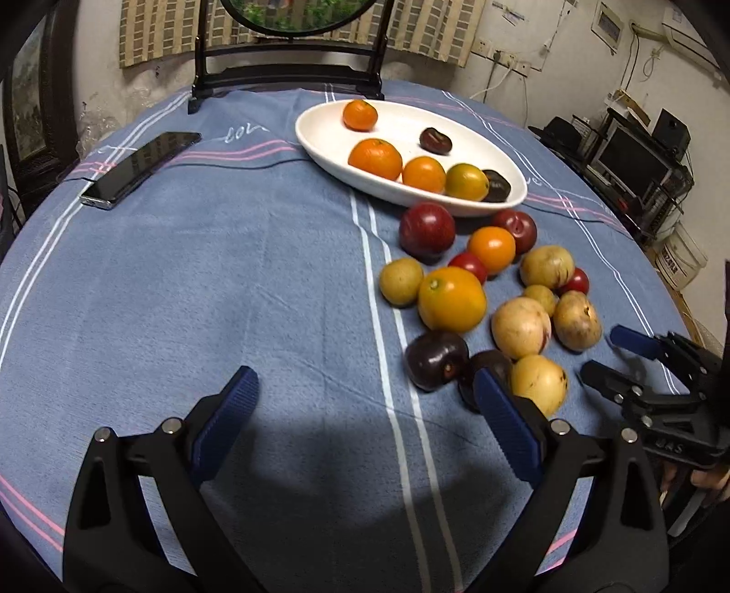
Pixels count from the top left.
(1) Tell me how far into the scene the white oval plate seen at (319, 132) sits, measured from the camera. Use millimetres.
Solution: Around 269 millimetres
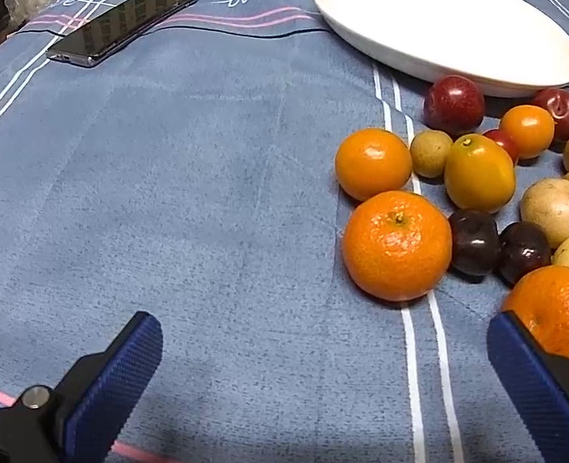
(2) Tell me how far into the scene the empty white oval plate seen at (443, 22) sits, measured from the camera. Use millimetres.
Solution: Around 328 millimetres
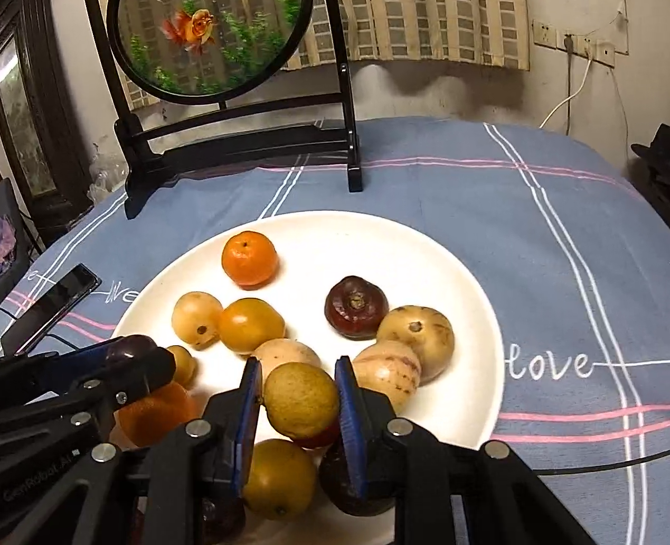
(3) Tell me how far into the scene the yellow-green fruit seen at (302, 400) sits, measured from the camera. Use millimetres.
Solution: Around 94 millimetres
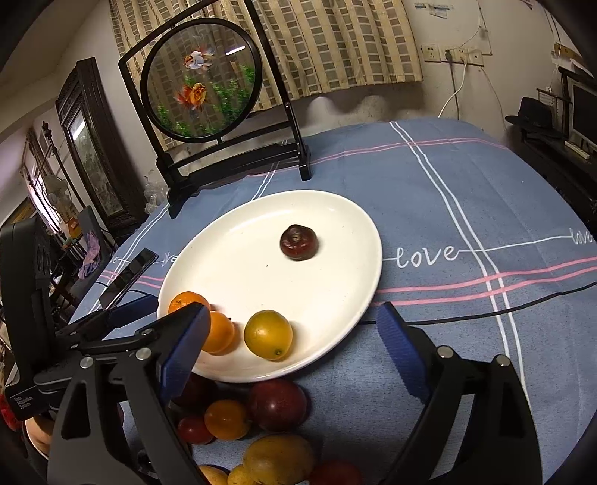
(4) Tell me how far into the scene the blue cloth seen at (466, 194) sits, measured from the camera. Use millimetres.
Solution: Around 233 millimetres
